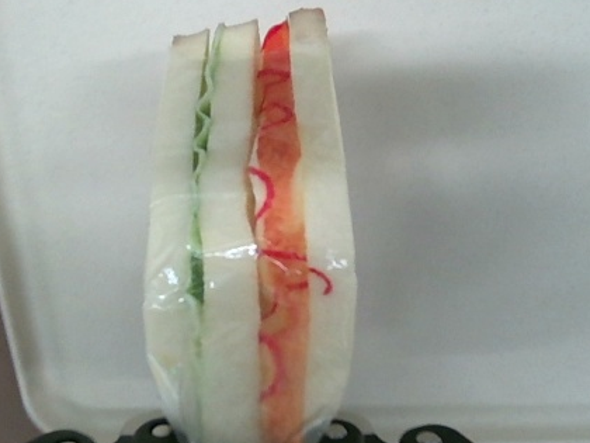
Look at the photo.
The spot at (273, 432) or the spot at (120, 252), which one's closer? the spot at (273, 432)
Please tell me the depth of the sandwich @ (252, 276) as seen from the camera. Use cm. ~12.8 cm
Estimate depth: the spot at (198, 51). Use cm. ~17.1 cm
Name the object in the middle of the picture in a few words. A wrapped sandwich
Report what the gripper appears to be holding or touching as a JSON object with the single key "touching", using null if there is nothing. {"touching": "wrapped sandwich"}
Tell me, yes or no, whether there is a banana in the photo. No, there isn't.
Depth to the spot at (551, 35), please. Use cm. ~21.6 cm
